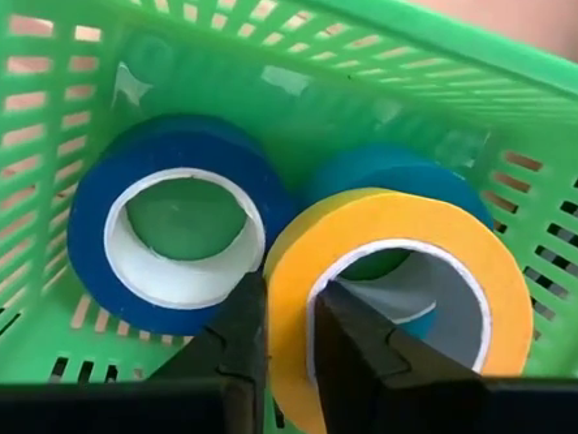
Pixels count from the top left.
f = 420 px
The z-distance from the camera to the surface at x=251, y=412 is 6.1 cm.
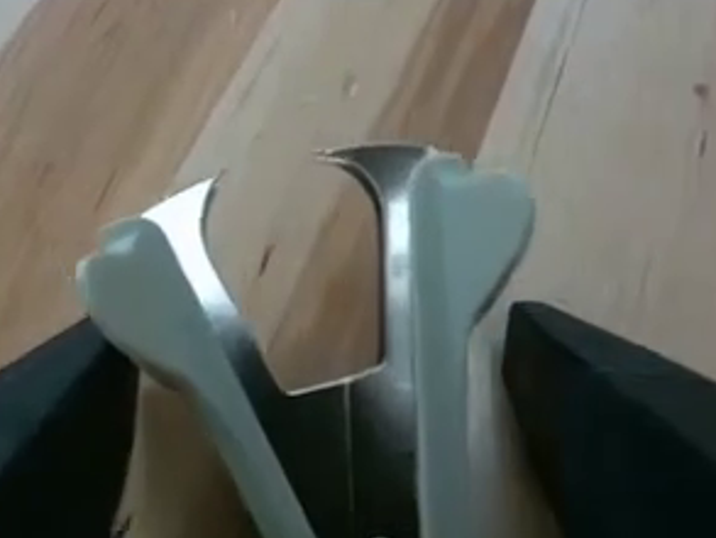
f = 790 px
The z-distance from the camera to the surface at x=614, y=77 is 13.7 cm.
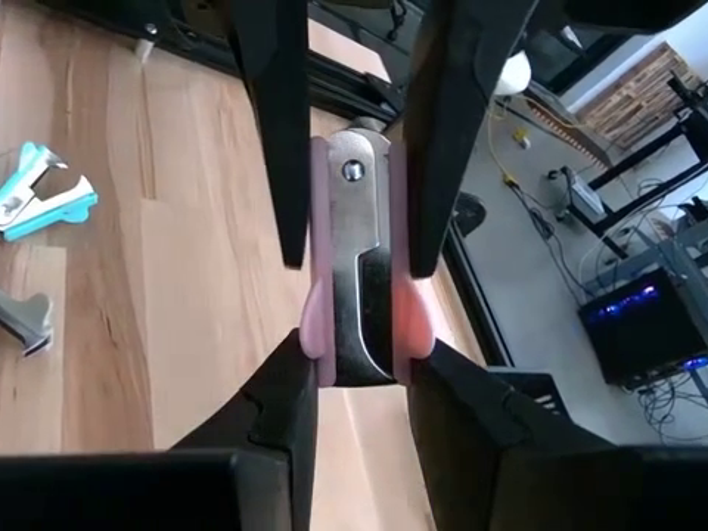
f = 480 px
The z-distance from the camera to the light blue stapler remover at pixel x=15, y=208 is 24.6 cm.
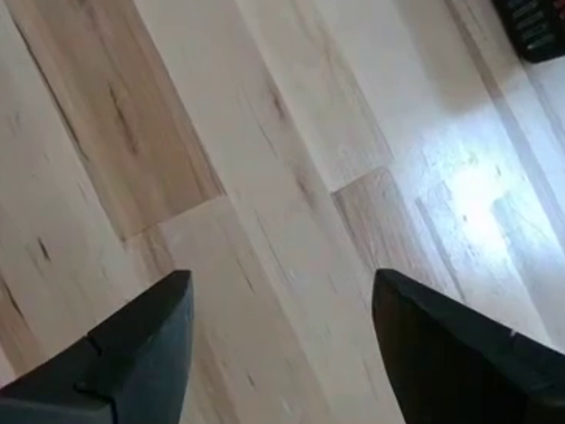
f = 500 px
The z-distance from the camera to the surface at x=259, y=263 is 18.7 cm.
